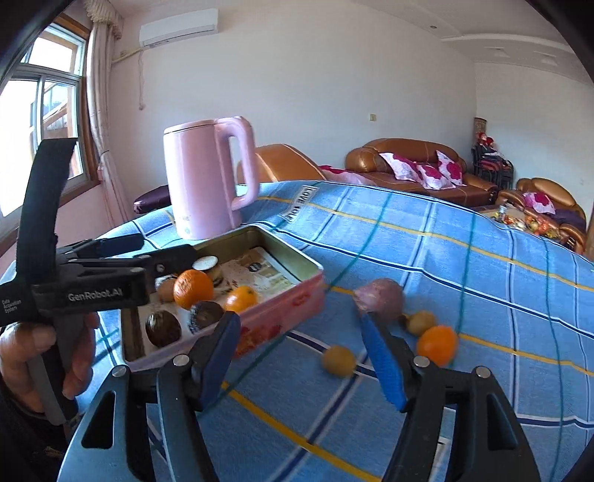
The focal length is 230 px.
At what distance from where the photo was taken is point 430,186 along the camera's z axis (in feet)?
6.49

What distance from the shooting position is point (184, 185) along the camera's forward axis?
0.35 meters

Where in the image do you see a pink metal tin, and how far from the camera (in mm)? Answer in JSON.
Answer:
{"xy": [293, 300], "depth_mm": 195}

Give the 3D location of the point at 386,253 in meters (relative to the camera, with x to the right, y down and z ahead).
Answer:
(0.123, -0.002, 0.307)

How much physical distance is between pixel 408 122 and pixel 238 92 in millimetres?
2151

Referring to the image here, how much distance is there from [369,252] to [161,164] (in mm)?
2266

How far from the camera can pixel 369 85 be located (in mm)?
2042

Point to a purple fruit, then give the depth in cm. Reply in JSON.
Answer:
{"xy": [378, 298], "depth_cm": 18.7}

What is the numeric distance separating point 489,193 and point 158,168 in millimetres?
3931

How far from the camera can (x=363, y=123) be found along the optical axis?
226.6 centimetres

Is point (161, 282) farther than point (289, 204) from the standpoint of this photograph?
No

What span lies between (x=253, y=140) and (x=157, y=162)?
82.00 inches

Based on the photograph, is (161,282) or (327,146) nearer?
(161,282)

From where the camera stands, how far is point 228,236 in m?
0.30

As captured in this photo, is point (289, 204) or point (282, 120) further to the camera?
point (282, 120)

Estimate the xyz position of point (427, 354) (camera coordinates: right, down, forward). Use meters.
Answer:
(0.104, 0.080, 0.151)

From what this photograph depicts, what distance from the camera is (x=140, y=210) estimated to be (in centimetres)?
145.9

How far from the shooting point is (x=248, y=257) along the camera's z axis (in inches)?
12.40

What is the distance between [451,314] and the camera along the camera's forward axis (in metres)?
0.20
